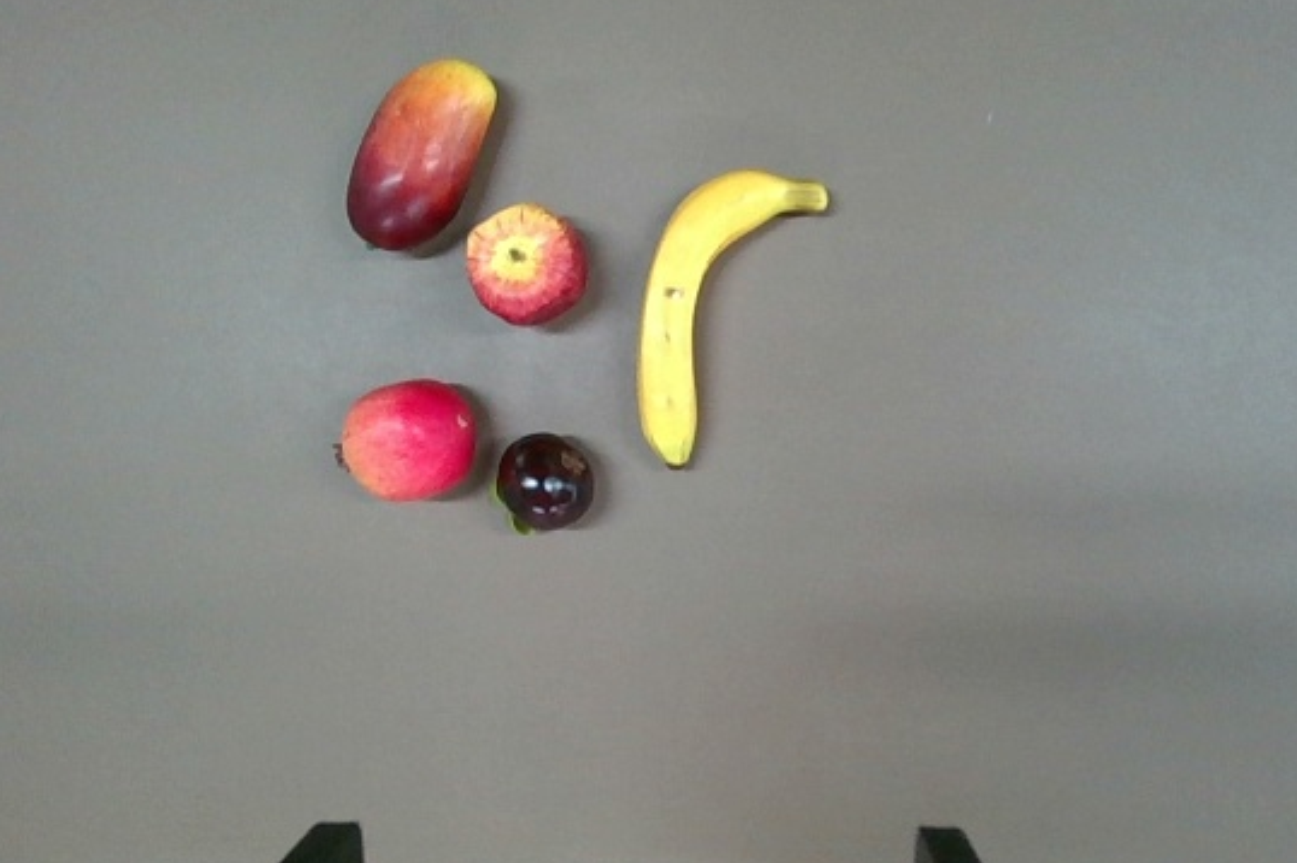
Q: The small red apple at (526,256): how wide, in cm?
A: I'd say 6.8 centimetres.
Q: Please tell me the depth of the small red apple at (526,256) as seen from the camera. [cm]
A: 53.3 centimetres.
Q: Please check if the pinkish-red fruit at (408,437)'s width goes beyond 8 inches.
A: no
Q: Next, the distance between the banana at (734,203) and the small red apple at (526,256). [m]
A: About 0.126 metres apart.
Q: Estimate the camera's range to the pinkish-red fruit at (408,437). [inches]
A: I'd say 21.6 inches.
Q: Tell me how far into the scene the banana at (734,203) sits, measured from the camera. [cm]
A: I'd say 55.1 centimetres.
